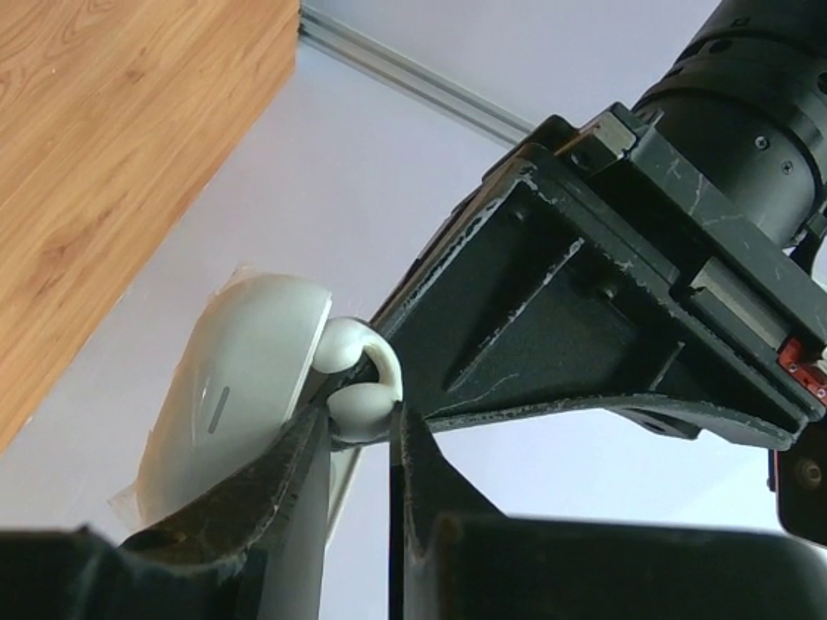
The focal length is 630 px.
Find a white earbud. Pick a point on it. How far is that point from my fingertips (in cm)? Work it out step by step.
Where the fingertips would meet: at (348, 425), depth: about 14.9 cm
White earbud: at (360, 404), depth: about 14.2 cm
Forward = object depth - fingertip depth = 14.2 - 14.9 = -0.7 cm
Right of the fingertips: about 0.3 cm
Down from the fingertips: about -0.5 cm
Distance = sqrt(forward^2 + right^2 + down^2) = sqrt((-0.7)^2 + 0.3^2 + (-0.5)^2) = 0.9 cm
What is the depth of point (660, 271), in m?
0.15
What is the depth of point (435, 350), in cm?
15.6
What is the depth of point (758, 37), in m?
0.17
